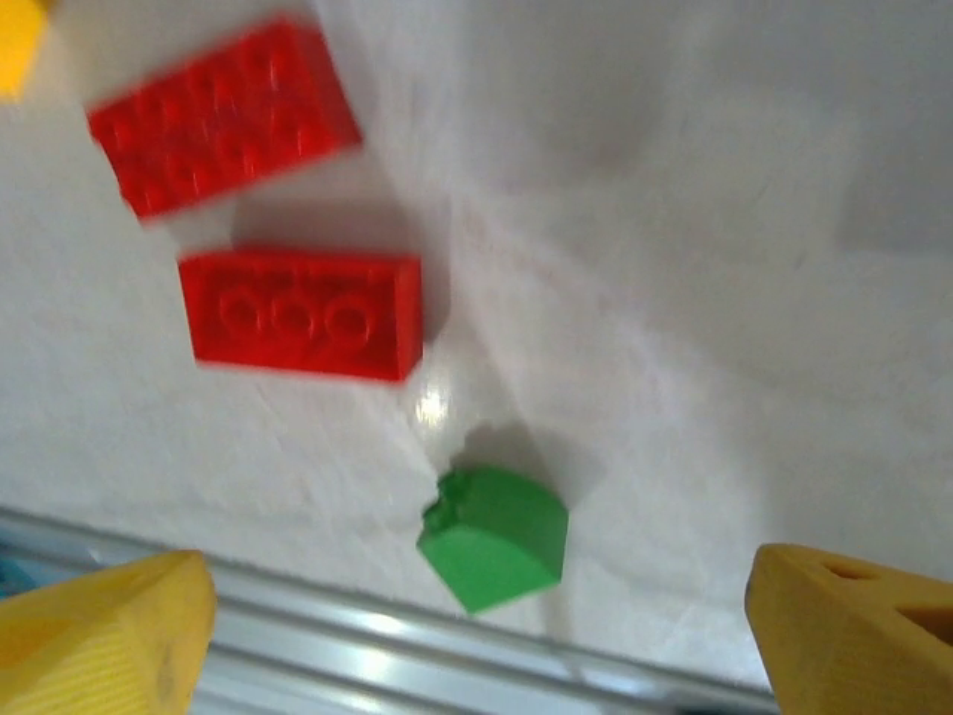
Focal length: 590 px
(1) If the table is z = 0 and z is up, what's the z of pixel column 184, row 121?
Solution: About 22 millimeters.
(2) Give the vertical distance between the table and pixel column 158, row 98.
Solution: About 24 millimeters.
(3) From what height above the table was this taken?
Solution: About 157 millimeters.
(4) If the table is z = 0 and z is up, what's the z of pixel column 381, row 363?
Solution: About 22 millimeters.
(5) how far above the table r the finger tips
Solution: About 87 millimeters.
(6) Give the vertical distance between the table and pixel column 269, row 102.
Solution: About 21 millimeters.
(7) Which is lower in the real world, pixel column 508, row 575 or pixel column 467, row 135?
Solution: Pixel column 467, row 135.
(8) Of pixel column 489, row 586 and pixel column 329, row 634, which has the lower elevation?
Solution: Pixel column 329, row 634.
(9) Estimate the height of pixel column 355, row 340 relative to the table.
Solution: About 21 millimeters.
